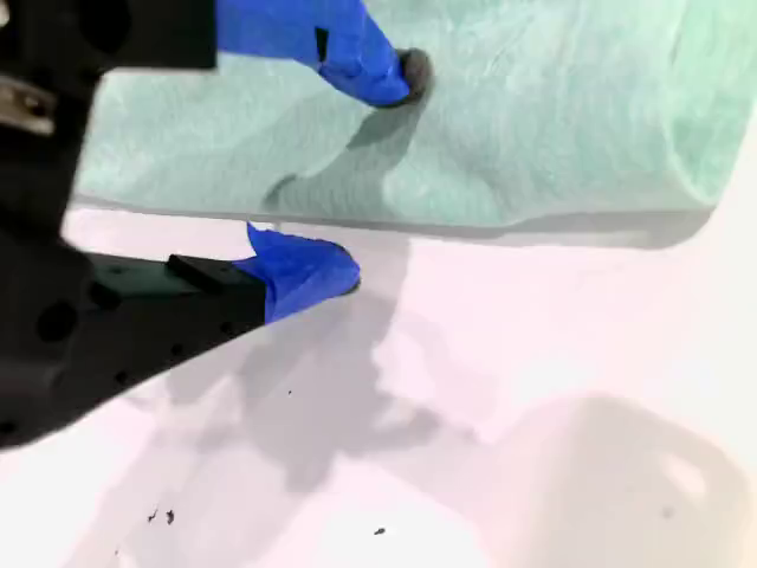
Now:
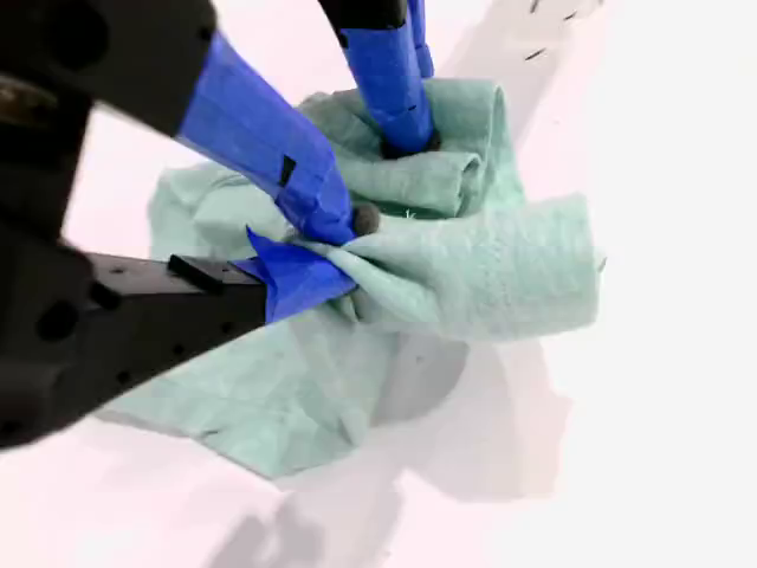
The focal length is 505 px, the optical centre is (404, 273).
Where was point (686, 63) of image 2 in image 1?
out of view
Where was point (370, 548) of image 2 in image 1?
[239, 385]
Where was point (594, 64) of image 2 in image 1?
out of view
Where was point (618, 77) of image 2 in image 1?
out of view
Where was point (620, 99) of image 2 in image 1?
out of view
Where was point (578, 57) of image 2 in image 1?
out of view
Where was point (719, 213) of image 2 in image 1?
out of view
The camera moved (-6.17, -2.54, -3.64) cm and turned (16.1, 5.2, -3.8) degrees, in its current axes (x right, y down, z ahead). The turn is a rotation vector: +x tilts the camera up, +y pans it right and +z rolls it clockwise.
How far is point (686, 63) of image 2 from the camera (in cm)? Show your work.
Match in image 1: out of view, so can't triangulate
Depth by eye ≈ 21.7 cm
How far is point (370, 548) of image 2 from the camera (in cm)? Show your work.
Match in image 1: (239, 385)
Lens distortion: too large to triangulate
Depth by eye ≈ 18.4 cm
